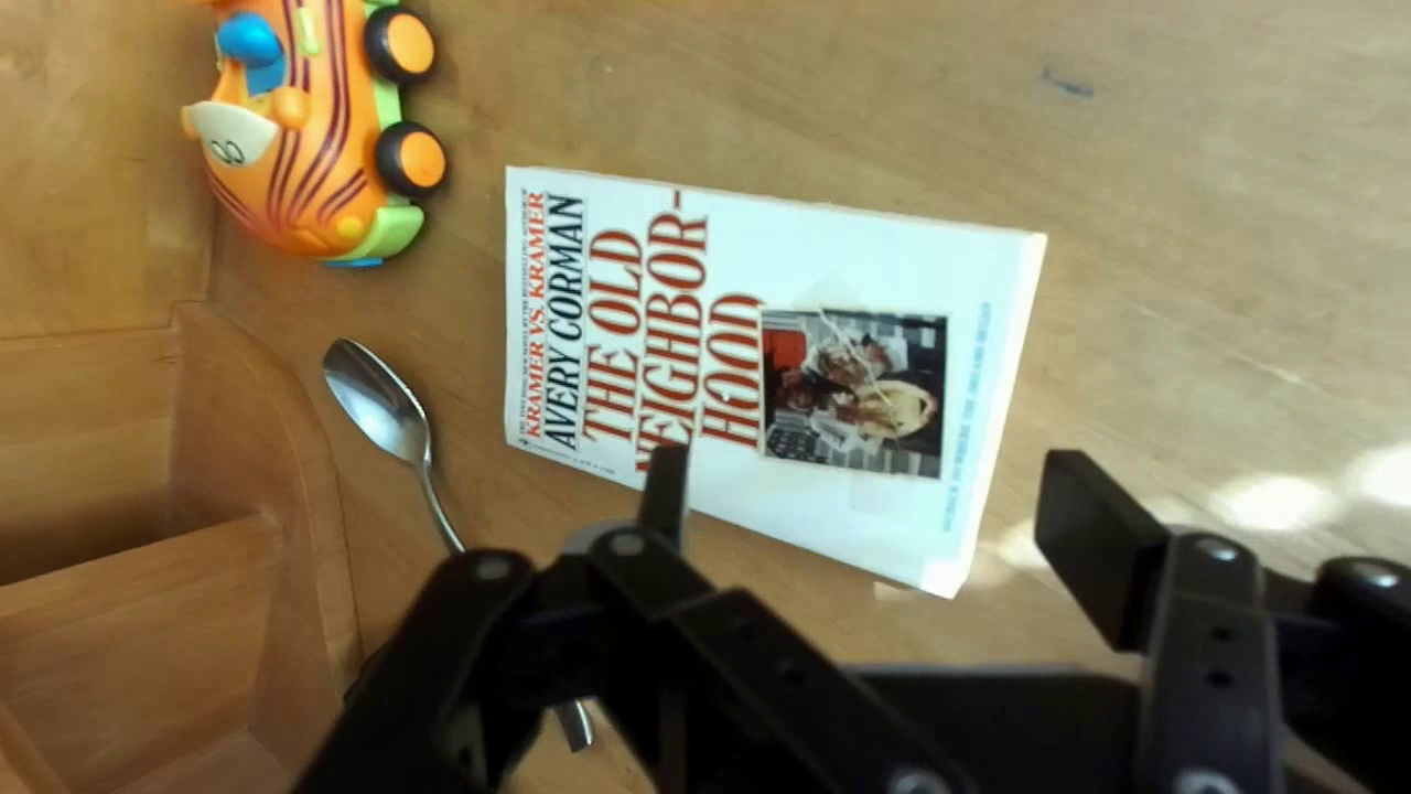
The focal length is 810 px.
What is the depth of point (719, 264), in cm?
25.5
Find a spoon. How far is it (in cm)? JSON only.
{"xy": [379, 403], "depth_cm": 35.9}
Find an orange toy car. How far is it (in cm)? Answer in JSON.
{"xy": [314, 131], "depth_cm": 29.9}
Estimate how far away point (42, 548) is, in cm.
42.7
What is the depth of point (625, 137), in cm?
28.7
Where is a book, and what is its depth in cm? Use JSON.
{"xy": [838, 266], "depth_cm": 23.5}
